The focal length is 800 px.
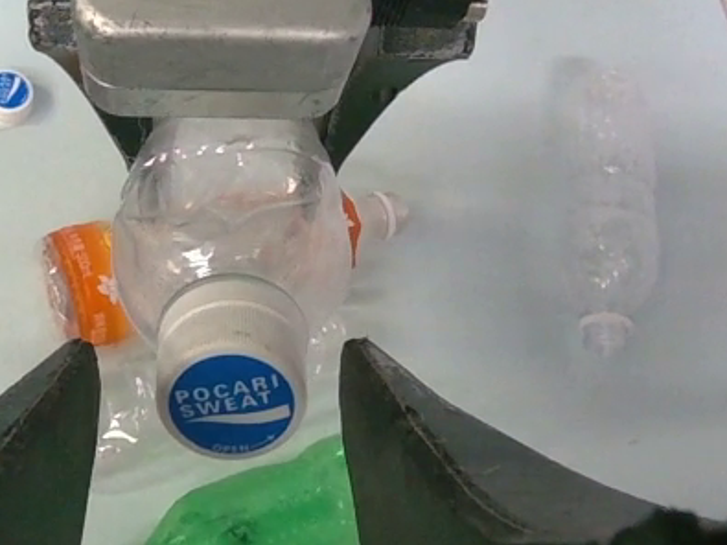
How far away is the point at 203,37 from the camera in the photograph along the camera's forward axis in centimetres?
10.4

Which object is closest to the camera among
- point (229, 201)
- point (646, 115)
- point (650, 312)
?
point (229, 201)

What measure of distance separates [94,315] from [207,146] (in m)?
0.21

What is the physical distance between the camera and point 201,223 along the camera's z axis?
0.17m

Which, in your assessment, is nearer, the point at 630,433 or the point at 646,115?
the point at 630,433

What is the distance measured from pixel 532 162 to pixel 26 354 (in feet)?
1.28

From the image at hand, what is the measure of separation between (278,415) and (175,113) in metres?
0.06

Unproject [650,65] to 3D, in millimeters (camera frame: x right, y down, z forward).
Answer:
(237, -176, 720)

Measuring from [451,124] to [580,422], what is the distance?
0.22 metres

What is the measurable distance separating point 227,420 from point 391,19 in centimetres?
7.9

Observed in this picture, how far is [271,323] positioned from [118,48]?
0.218 ft

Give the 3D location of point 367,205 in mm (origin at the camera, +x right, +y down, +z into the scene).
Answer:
(0, -40, 483)

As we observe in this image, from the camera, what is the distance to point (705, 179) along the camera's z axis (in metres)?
0.70

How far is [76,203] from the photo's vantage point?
445 millimetres

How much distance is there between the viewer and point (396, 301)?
0.52 meters

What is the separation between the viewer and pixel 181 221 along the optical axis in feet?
0.57

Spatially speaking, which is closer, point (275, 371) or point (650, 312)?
point (275, 371)

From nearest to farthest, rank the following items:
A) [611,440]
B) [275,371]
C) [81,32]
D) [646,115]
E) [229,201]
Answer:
[81,32]
[275,371]
[229,201]
[611,440]
[646,115]

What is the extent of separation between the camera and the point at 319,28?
0.11m

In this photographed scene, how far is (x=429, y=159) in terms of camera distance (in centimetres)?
57.5

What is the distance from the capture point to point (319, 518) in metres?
0.40

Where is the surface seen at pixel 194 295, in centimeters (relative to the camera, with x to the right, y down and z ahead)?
(-3.5, 0.5, 15.7)

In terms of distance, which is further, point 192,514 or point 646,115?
point 646,115
